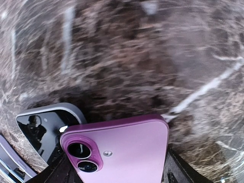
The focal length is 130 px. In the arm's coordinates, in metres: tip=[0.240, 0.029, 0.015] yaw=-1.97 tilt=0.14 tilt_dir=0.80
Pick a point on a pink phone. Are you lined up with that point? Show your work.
Pink phone: at (122, 141)
Where the gripper would land: (118, 158)
Offset right in the picture ≈ 0.003 m
Offset up in the picture ≈ 0.029 m
Picture right, in the arm's axes = (cos(yaw), sin(yaw)) = (cos(-1.97), sin(-1.97)) = (-0.389, -0.921)
Picture up, in the arm's axes = (-sin(yaw), cos(yaw)) = (0.921, -0.389)
Move = offset right · picture right + offset up · picture up = 0.003 · (-0.389, -0.921) + 0.029 · (0.921, -0.389) = (0.026, -0.014) m
Goal = tip + move = (0.240, 0.029) + (0.026, -0.014) = (0.266, 0.015) m
Distance to move = √(0.026² + (-0.014)²) = 0.030 m
Lined up (within 0.02 m)? 0.030 ≥ 0.02, so no
